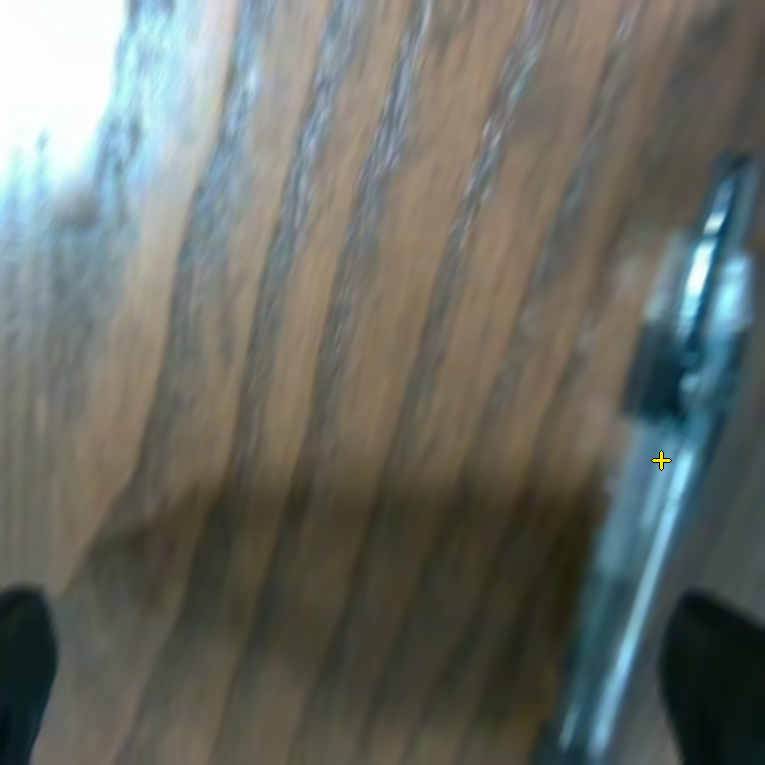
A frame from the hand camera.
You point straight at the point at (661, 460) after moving 1.8 inches to the right and 0.8 inches up.
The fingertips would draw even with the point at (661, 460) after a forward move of 0.5 inches.
